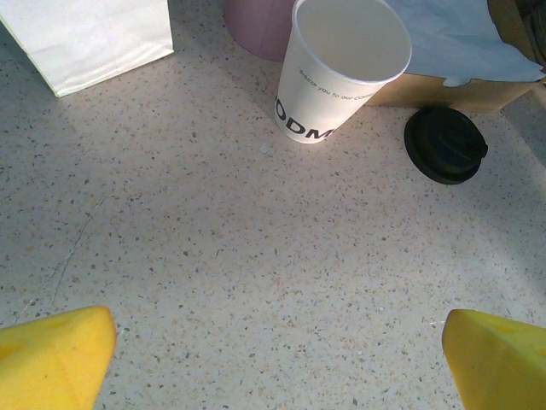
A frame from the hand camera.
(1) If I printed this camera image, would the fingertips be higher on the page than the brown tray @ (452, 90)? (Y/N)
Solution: N.
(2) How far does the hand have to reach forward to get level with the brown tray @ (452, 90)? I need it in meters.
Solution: 0.29 m.
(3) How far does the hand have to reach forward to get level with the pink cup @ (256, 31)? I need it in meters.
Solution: 0.28 m.
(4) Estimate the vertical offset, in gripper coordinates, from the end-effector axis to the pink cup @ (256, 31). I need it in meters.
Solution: 0.08 m up.
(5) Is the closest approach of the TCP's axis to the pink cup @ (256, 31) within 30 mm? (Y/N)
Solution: N.
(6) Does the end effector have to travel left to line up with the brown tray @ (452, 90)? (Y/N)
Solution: N.
